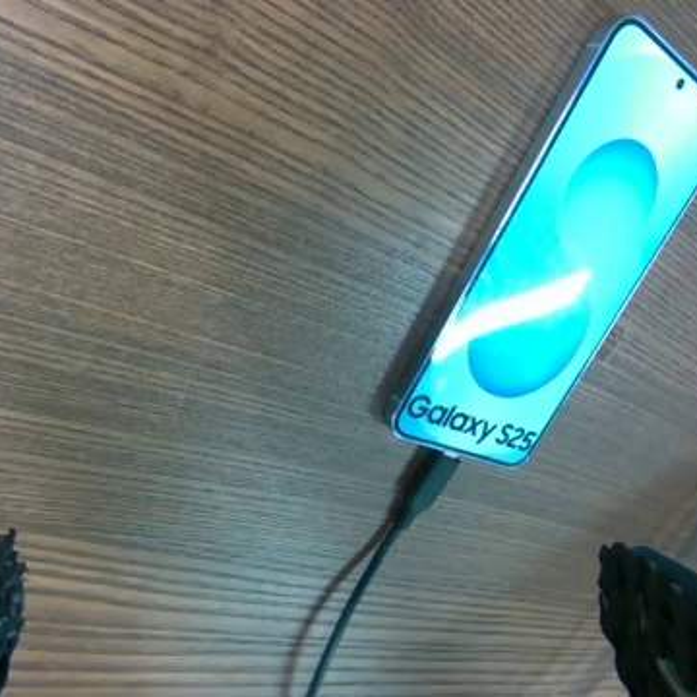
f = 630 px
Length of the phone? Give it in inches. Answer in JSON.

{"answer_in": 5.8}

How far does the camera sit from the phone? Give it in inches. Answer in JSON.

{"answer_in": 7.7}

